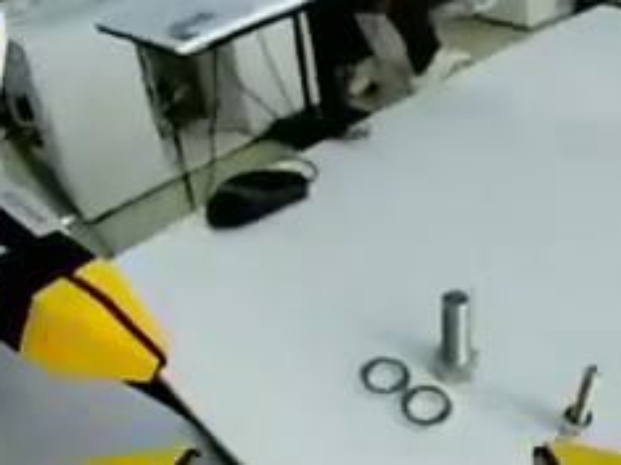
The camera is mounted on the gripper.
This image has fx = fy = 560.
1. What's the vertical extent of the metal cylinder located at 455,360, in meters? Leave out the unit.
0.067
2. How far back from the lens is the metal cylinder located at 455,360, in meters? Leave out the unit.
0.360
